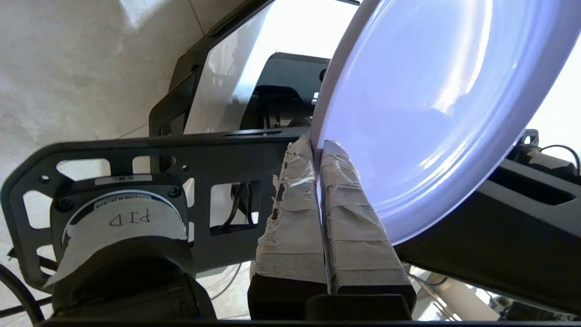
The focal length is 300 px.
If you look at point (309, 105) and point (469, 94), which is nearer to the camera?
point (469, 94)

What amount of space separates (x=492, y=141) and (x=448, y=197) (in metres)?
0.053

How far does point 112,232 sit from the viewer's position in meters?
0.209

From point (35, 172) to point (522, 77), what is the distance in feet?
1.230

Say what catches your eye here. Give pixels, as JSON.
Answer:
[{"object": "plate", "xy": [430, 104]}]

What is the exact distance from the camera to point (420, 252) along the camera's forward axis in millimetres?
317

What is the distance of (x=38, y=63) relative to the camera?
0.574 metres

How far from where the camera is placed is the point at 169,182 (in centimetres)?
27.9

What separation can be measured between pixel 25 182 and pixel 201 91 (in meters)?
0.274

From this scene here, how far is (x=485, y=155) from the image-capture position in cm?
22.3

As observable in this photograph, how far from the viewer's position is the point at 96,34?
56.9 centimetres

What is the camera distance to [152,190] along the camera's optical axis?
0.268 meters

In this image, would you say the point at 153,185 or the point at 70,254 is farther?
the point at 153,185

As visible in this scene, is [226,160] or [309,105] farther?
[309,105]

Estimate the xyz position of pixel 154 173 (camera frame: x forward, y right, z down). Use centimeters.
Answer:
(28.4, -13.2, 0.5)

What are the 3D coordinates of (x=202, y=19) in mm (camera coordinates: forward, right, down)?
(613, -185, -312)

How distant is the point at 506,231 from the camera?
26.8 cm
